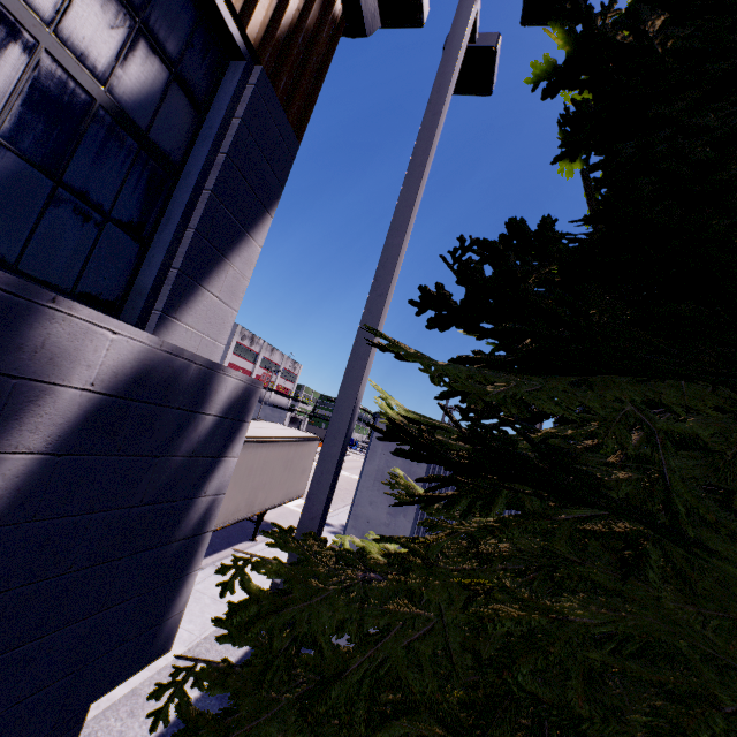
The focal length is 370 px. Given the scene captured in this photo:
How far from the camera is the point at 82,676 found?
4.75 feet

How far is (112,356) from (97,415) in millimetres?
206

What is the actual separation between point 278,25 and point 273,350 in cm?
6516

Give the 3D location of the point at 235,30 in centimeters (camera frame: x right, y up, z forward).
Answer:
(-62, 158, 172)

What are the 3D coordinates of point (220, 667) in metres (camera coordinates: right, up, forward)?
(-0.82, -1.66, 2.05)

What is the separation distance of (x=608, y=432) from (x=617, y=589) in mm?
658

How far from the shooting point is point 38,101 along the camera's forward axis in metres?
1.18

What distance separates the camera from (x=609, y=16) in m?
2.49

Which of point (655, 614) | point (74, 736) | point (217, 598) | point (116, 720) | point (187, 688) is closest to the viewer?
point (655, 614)

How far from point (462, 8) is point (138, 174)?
172 inches

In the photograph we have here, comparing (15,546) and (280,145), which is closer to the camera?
(15,546)

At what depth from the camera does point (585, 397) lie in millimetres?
2131

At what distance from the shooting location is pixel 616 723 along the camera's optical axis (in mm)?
1375

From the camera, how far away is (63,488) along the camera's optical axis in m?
1.20

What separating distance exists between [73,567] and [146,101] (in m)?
1.81

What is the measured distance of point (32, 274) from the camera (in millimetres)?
1271

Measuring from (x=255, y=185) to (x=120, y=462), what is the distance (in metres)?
1.54

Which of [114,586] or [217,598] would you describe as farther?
[217,598]

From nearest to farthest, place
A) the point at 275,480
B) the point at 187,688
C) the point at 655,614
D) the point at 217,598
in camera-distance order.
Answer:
the point at 655,614, the point at 187,688, the point at 217,598, the point at 275,480

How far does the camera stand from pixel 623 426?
1834 millimetres

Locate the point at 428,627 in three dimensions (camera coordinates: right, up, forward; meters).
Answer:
(0.33, -1.43, 2.04)

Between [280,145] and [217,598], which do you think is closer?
[280,145]

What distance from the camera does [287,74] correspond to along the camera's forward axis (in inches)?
81.7
